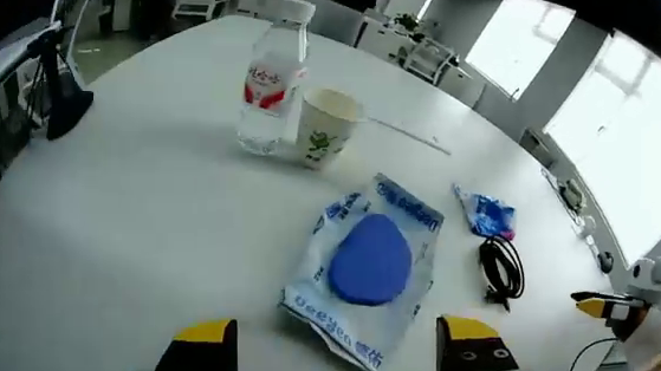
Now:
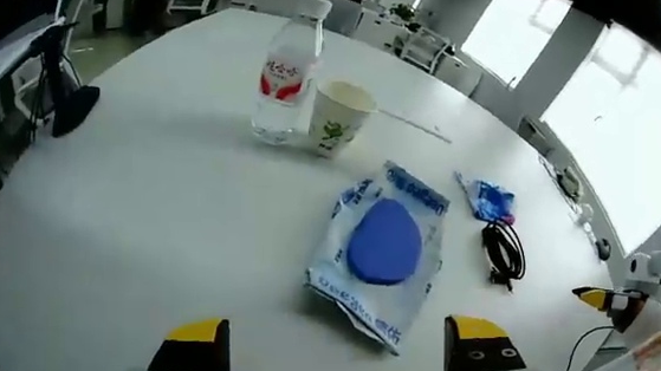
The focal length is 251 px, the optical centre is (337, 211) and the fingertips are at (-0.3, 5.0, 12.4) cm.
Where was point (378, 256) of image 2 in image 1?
[363, 275]
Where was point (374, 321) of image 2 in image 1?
[354, 344]
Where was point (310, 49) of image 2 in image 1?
[294, 54]
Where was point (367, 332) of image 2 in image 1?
[344, 356]
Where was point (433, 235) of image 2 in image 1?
[425, 253]
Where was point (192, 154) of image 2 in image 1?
[175, 163]
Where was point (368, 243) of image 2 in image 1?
[352, 261]
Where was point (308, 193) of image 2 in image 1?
[292, 205]
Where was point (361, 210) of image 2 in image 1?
[347, 226]
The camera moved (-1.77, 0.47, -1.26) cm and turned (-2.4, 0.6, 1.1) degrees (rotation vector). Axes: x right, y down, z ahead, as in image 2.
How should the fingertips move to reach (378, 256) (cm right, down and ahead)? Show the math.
In image 1: (363, 275)
Lens distortion: small
Without the rotation = (363, 275) rotated by (2.4, -0.6, -1.1) degrees = (361, 263)
Disparity in x = 361 - 378 = -17 px
Pixels from centre = 361 - 337 = 24 px
Depth = (focal length * move right - pixels from centre * move ahead) / disparity = (251 * (-1.77) - 24 * (-1.26)) / (-17) = (-444.27 - (-30.24)) / (-17) = -414.03 / (-17) = 24.4 cm
Right of the camera: about 4.1 cm
Down from the camera: about 4.5 cm
Offset = (right, down, depth) - fingertips = (4.1, 4.5, 24.4) - (-0.3, 5.0, 12.4) = (4.4, -0.5, 12.0) cm
Between the fingers? no
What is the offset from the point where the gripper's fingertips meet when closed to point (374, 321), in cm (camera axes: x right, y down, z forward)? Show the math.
In image 1: (354, 344)
Lens distortion: large, but it has little effect on this depth
Without the rotation = (354, 344) rotated by (2.4, -0.6, -1.1) degrees = (353, 330)
Disparity in x = 353 - 374 = -21 px
Pixels from centre = 353 - 337 = 16 px
Depth = (focal length * move right - pixels from centre * move ahead) / disparity = (251 * (-1.77) - 16 * (-1.26)) / (-21) = (-444.27 - (-20.16)) / (-21) = -424.11 / (-21) = 20.2 cm
Right of the camera: about 3.2 cm
Down from the camera: about 9.6 cm
Offset = (right, down, depth) - fingertips = (3.2, 9.6, 20.2) - (-0.3, 5.0, 12.4) = (3.5, 4.6, 7.8) cm
Between the fingers? no
